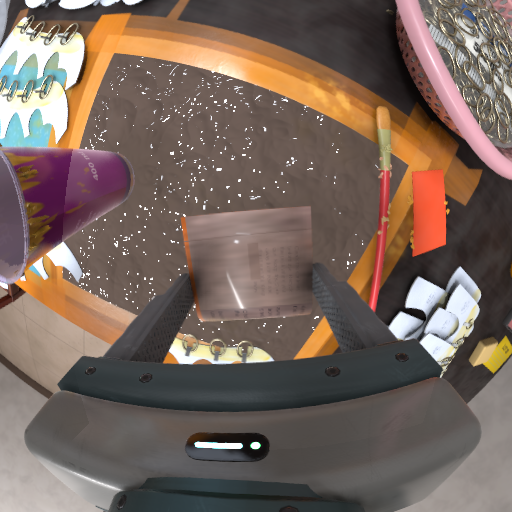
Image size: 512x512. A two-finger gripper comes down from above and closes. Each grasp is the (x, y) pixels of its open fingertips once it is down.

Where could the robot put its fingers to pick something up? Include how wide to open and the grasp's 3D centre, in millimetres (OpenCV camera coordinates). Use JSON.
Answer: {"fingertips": [[54, 39], [77, 37]], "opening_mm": 41, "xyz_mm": [-205, -234, 132]}

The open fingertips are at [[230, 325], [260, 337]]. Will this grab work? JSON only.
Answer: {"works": false, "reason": "misses"}

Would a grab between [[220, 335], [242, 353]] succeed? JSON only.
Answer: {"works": false, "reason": "misses"}

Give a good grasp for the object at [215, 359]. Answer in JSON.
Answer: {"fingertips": [[208, 342], [228, 360]]}

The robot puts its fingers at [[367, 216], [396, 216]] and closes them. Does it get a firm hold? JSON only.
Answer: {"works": true}

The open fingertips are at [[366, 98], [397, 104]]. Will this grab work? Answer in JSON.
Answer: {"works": false, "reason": "slips"}

